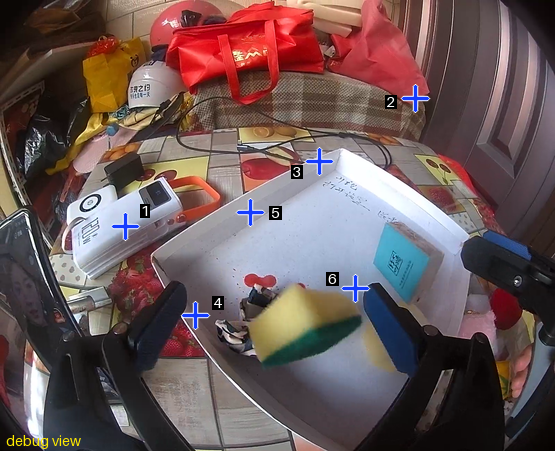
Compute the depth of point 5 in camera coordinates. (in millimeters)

233 mm.

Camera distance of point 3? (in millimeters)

284 mm.

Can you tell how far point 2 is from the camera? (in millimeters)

447 mm.

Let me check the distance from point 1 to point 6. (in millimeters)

248 mm.

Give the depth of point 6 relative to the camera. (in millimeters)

197 mm.

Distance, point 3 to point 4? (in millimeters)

245 mm.

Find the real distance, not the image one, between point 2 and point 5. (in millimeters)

617 mm.

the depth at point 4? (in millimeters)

168 mm.

